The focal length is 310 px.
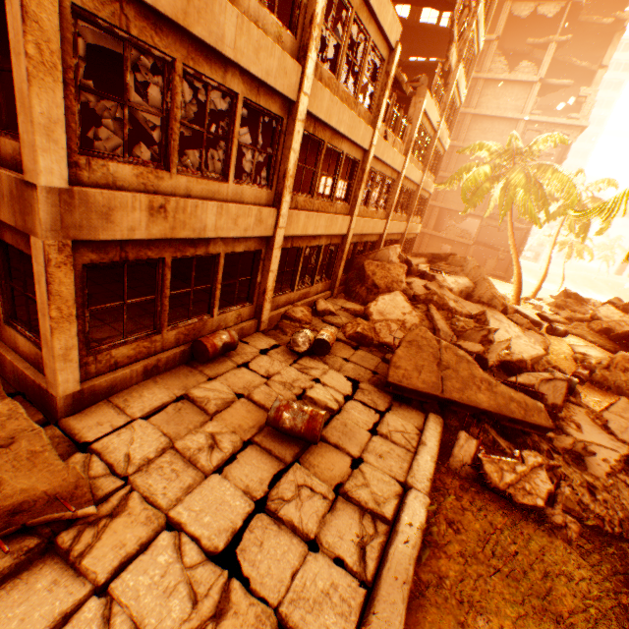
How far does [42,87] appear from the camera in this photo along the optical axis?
343cm

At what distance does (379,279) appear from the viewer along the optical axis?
43.3 ft

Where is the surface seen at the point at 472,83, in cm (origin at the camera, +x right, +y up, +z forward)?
(1614, 2369, 3219)

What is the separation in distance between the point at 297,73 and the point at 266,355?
641 centimetres

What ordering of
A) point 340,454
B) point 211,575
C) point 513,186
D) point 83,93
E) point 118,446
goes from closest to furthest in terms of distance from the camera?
point 211,575, point 118,446, point 340,454, point 83,93, point 513,186

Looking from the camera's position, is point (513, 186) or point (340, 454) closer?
point (340, 454)

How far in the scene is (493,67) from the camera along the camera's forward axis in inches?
1224

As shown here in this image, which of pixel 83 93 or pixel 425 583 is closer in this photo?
pixel 425 583

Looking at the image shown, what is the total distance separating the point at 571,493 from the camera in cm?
672

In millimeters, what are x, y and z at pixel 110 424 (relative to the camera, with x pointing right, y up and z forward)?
(-3262, -1753, 5031)

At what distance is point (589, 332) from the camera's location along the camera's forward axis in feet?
57.4

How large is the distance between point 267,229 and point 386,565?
6.87 meters

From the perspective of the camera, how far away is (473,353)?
870 centimetres

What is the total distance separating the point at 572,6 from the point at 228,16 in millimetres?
40812

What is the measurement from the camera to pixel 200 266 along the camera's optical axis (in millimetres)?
12312

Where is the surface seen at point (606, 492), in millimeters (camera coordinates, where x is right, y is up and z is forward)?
(6424, -3919, 6910)

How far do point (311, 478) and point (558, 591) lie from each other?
367cm

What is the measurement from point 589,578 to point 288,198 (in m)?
9.05

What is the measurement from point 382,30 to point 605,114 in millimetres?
80919

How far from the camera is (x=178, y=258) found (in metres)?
6.03

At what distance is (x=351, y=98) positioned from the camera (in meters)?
9.27

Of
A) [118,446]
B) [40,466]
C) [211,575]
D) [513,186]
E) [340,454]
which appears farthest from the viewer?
[513,186]

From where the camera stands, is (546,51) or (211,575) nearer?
(211,575)
